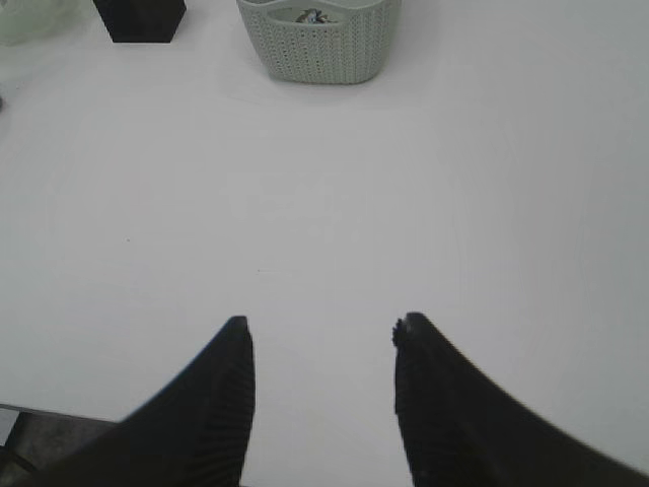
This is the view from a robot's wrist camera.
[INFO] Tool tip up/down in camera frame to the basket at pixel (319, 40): Up.
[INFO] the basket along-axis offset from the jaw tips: 385 mm.
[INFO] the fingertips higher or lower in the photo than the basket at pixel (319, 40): Lower.
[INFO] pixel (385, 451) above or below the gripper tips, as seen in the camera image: Below.
